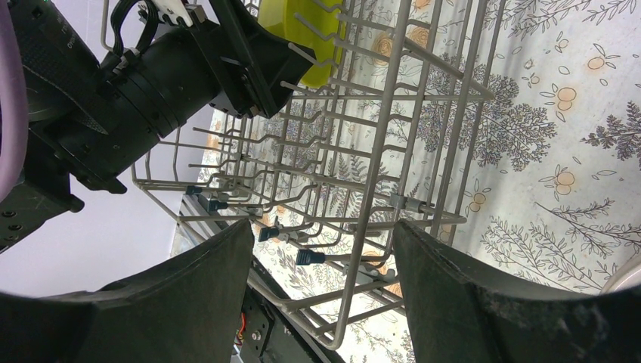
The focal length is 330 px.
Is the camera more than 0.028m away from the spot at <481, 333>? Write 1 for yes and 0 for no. 1
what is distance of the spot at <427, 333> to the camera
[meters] 0.099m
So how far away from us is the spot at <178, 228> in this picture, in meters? 0.756m
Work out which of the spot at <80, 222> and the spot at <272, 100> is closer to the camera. the spot at <272, 100>
